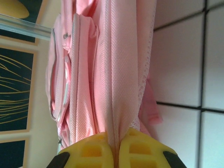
Question: How far do you have to raise or lower the gripper, in its own frame, to point straight at the student bag near (112, 70)? Tell me briefly.
Answer: 0.045 m up in the tool frame.

Question: What is the lateral distance, with direction, from the gripper tips to the student bag near (112, 70)? Tell me briefly.
Answer: 0.002 m left or so.

